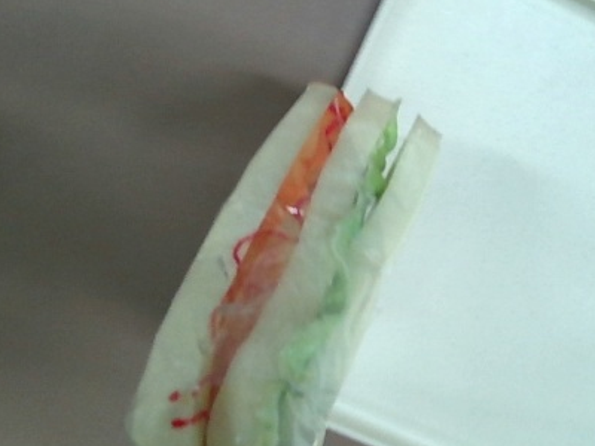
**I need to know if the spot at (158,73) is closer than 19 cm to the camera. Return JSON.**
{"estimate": false}

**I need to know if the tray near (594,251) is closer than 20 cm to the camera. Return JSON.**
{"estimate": false}

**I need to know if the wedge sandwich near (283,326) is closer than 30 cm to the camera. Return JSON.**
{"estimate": true}

